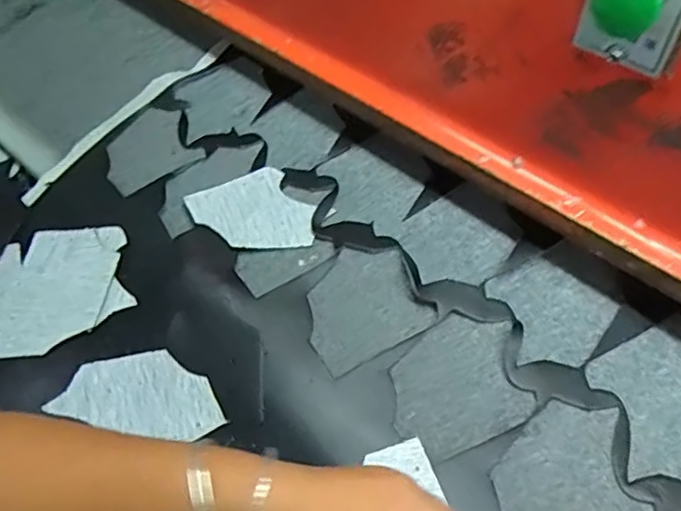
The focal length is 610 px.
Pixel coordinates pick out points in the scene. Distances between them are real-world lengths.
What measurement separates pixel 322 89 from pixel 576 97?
268 millimetres

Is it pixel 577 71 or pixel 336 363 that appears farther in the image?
pixel 336 363

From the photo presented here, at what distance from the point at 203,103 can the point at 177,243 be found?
0.203 metres

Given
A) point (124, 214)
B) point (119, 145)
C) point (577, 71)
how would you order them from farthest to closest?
point (119, 145)
point (124, 214)
point (577, 71)

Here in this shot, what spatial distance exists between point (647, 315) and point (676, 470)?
127 mm

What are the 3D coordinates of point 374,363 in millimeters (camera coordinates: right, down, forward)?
(28, 88, 505)

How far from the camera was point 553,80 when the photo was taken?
465 millimetres

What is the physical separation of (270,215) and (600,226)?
290 millimetres

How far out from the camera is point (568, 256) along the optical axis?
1.820 ft

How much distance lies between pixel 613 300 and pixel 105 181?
503 mm

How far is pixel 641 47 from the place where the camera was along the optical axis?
39.8cm

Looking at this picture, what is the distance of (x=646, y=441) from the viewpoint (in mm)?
465

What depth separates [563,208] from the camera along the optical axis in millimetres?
510

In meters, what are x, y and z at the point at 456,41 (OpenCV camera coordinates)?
(0.092, -0.171, 0.495)

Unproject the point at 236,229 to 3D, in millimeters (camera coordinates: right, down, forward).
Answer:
(-100, -24, 579)

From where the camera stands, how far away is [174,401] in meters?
0.494

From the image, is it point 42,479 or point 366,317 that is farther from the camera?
point 366,317

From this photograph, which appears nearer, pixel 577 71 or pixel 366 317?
pixel 577 71

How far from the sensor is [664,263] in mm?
477

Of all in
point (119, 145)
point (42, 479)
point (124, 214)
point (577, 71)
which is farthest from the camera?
point (119, 145)

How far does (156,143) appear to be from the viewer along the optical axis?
652 millimetres

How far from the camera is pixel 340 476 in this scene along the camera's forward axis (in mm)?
344

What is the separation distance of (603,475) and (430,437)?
0.123m
